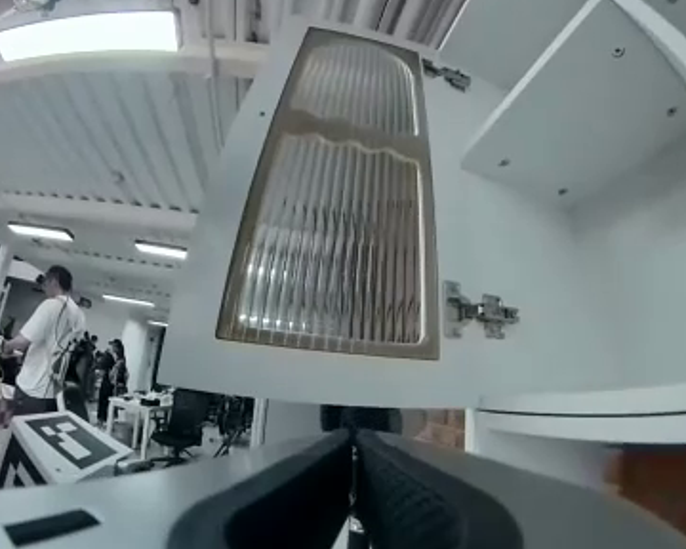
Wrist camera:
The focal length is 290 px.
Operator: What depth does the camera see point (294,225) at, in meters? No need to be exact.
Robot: 0.30m
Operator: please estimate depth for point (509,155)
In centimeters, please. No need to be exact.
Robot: 34cm
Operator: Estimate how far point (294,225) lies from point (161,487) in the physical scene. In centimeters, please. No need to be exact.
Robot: 26cm
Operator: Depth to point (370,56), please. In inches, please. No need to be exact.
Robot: 18in
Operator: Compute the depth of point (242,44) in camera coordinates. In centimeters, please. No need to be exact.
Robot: 131cm
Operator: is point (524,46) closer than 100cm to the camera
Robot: yes
